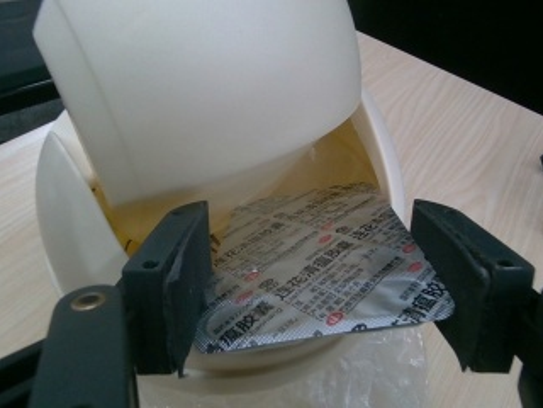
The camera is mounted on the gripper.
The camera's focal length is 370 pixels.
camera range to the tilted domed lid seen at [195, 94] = 8.6 cm
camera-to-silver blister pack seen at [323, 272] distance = 9.1 cm
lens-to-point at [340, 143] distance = 18.2 cm
